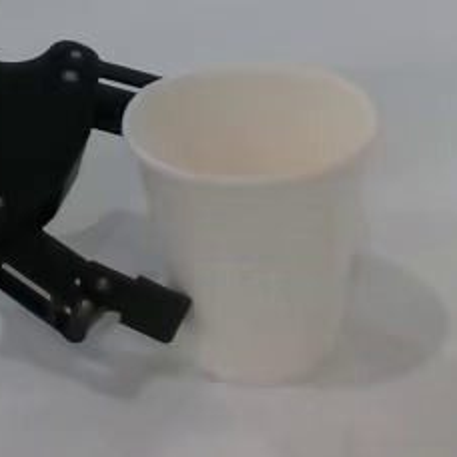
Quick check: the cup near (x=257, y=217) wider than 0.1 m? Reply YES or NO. NO.
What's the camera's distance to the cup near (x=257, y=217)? It's roughly 0.344 m from the lens.
